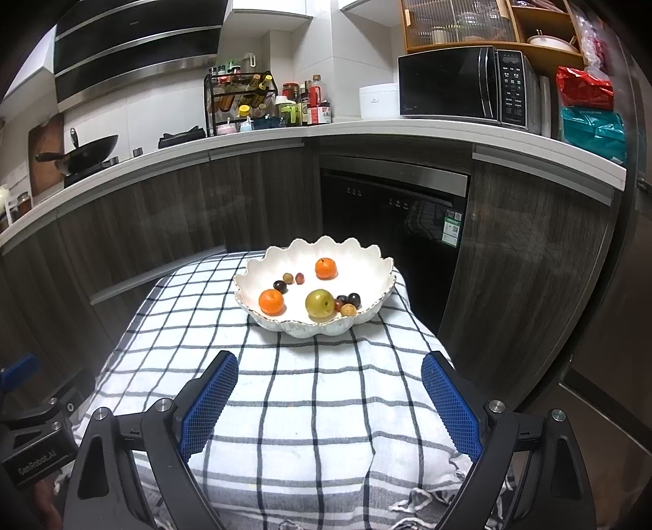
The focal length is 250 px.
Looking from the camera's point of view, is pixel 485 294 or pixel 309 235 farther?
pixel 309 235

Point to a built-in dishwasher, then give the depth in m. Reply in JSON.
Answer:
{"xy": [391, 212], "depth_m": 0.684}

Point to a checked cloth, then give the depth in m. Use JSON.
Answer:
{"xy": [310, 383], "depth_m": 0.312}

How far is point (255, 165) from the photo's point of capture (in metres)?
0.786

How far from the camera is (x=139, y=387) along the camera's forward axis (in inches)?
11.08

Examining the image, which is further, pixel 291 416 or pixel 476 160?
pixel 476 160

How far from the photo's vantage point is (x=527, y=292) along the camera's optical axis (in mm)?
405

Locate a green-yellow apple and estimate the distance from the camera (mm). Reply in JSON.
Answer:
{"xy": [320, 304], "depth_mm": 394}

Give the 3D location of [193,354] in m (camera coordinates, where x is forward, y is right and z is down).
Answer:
(0.355, -0.222, 0.121)

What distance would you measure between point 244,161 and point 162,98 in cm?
75.4

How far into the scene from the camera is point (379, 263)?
0.470m

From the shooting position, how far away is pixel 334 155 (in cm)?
79.6

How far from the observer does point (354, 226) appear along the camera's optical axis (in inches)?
33.70

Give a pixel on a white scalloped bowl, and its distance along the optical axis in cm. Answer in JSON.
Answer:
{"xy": [379, 269], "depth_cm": 46.5}

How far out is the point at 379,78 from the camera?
3.041ft

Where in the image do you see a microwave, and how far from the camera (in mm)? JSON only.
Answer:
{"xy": [461, 88], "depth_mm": 462}

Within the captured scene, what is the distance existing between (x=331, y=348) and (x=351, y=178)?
59.8cm

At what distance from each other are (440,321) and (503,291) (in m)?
0.229

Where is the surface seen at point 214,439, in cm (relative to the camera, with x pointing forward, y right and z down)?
(23.2, -13.6, 18.9)

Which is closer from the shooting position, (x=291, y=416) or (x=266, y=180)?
(x=291, y=416)

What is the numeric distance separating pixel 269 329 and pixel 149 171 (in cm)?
66.0

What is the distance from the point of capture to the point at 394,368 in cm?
31.7
